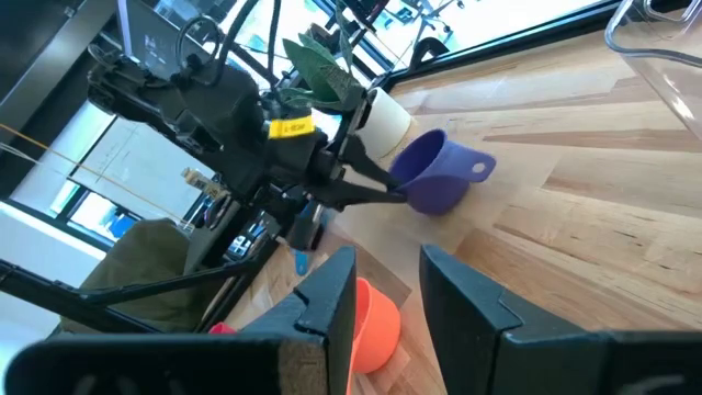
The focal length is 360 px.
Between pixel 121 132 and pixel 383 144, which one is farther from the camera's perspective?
pixel 121 132

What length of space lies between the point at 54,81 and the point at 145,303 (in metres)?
2.535

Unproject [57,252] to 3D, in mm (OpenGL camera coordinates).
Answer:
(-2523, -455, -2948)

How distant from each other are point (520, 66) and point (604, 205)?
0.250 metres

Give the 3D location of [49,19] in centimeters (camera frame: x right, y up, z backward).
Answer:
(-238.7, 138.9, -272.5)

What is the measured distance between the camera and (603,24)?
1.141 ft

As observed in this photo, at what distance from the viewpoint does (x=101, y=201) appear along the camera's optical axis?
10.122 ft

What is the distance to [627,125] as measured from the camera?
26.6cm

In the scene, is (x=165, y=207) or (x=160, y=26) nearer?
(x=160, y=26)

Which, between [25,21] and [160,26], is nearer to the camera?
[160,26]

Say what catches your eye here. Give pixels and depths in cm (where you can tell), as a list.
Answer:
- basket (658, 44)
- white plant pot (383, 121): 56.4 cm

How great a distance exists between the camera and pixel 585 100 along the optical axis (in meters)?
0.314

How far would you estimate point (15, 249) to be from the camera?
9.278 feet

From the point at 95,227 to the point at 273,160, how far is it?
11.692ft

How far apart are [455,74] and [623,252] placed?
416 millimetres

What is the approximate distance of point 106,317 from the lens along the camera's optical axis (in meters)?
0.667

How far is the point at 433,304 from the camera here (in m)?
0.090

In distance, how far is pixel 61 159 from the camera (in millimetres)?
2904
